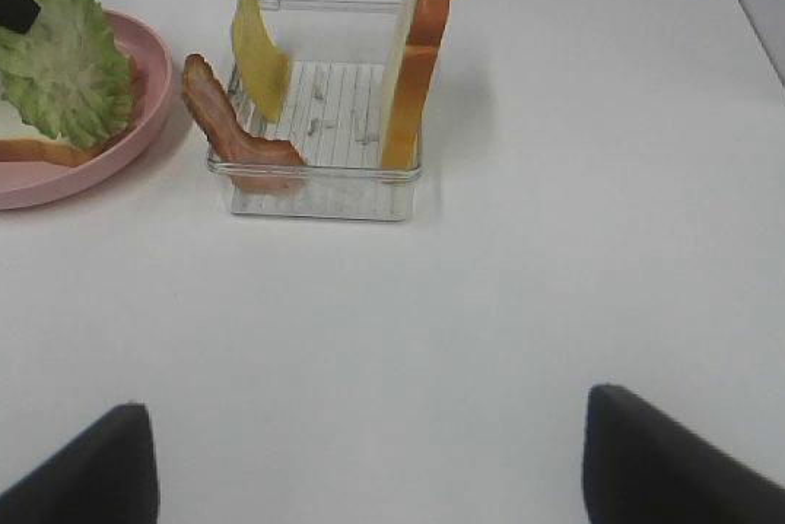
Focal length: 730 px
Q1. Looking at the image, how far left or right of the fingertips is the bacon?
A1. left by 8.2 centimetres

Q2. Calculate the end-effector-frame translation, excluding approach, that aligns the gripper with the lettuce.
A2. left by 18.4 centimetres, then up by 1.3 centimetres

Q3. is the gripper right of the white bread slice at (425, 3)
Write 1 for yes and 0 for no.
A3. 0

